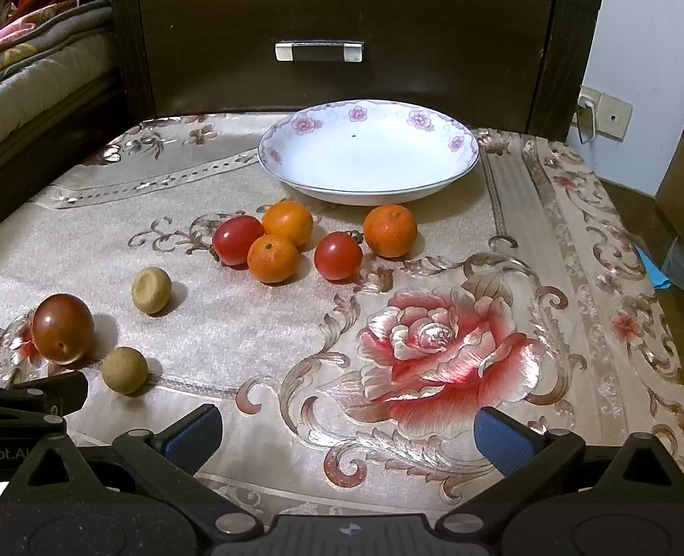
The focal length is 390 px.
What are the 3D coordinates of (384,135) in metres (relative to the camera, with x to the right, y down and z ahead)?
(0.040, -0.140, 0.362)

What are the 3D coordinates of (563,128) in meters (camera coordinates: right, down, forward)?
(0.238, -0.169, 0.351)

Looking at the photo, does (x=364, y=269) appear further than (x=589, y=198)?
No

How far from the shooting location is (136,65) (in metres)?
0.390

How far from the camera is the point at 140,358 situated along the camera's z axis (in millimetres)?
183

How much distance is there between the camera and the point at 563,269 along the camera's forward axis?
0.238 m

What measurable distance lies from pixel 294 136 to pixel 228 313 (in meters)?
0.198

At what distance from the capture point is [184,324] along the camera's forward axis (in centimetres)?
21.6

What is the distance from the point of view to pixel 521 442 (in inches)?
3.59

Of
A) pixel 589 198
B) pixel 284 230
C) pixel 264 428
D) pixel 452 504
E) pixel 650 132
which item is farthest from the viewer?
pixel 650 132

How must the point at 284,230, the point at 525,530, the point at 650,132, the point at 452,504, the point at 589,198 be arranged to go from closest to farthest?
the point at 525,530 < the point at 452,504 < the point at 284,230 < the point at 589,198 < the point at 650,132

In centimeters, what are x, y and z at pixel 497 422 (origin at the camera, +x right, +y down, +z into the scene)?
(4.8, 4.3, 10.6)

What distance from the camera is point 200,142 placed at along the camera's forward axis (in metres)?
0.388

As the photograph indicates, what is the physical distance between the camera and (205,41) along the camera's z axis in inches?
14.37

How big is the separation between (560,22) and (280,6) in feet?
0.919

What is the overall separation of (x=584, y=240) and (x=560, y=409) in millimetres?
156

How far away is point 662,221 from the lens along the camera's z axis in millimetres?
672

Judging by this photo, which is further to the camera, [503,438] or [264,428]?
[264,428]

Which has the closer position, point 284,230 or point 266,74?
point 284,230

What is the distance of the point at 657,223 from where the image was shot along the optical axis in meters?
0.695

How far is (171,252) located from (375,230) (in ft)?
0.480

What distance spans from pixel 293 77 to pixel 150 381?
34.3cm

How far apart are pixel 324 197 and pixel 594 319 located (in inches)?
7.70
